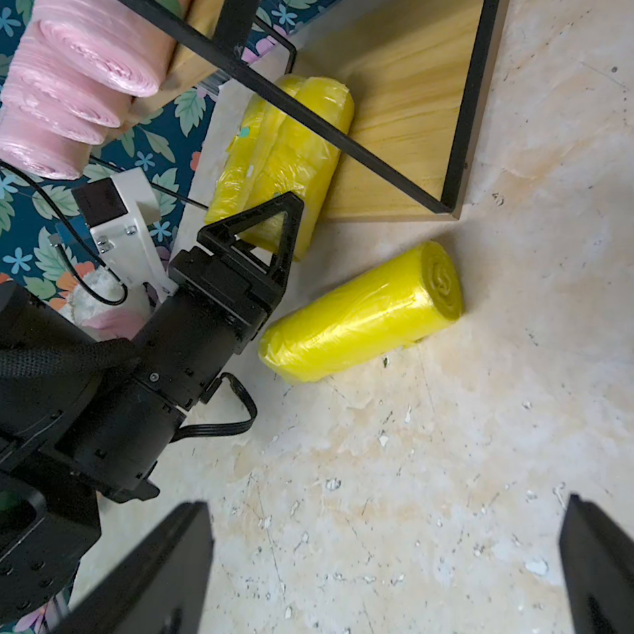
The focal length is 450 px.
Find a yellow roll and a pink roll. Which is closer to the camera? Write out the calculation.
Yellow roll: at (402, 301), depth ≈ 24.9 cm
Pink roll: at (24, 142), depth ≈ 27.7 cm
Comparison: 24.9 < 27.7
Answer: yellow roll
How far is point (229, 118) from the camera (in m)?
0.65
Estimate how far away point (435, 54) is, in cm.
34.1
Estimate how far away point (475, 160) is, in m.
0.30
